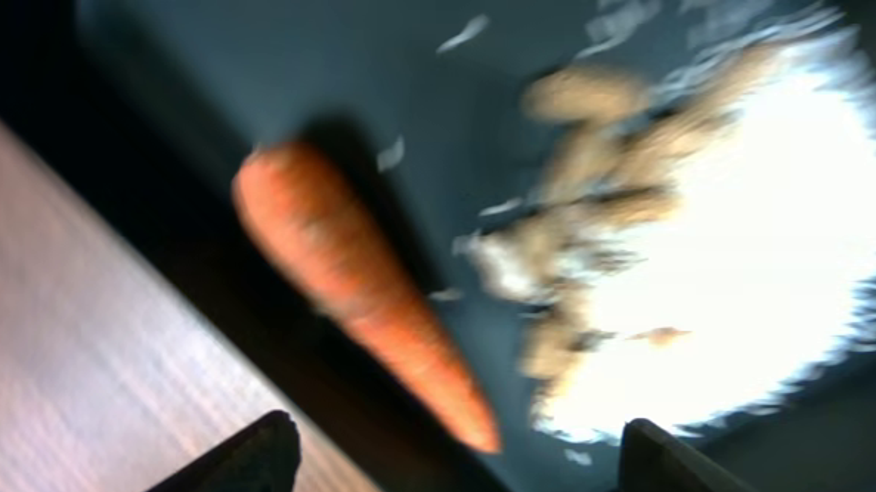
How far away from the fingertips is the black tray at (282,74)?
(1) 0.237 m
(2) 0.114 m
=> 2
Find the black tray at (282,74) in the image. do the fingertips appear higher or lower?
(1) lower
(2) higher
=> 1
